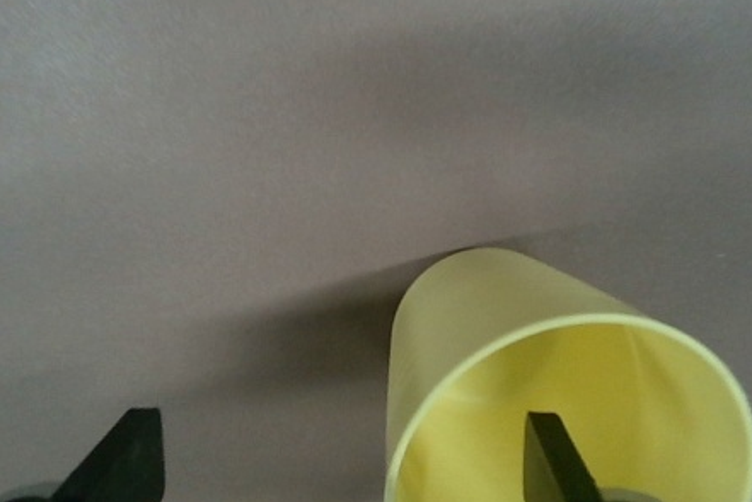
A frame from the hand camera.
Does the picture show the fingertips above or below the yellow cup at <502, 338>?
below
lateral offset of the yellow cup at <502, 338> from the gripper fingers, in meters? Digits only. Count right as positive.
0.03
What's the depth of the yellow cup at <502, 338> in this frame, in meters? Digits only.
0.12
